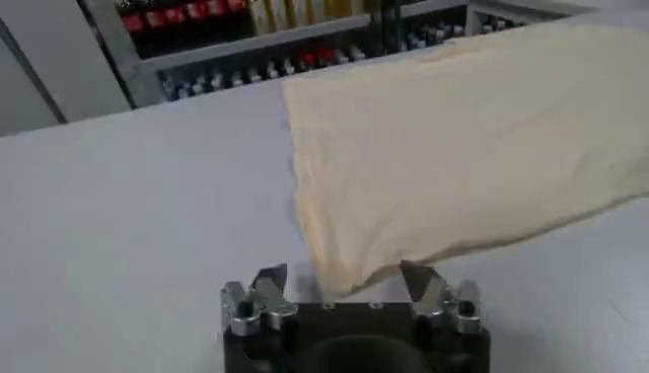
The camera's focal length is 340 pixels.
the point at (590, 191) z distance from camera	27.0 centimetres
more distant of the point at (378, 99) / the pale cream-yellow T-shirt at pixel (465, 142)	the point at (378, 99)
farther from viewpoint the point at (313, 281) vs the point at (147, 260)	the point at (147, 260)
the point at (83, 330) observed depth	23.0 centimetres
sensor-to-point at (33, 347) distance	22.5 centimetres
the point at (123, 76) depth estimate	113.8 centimetres
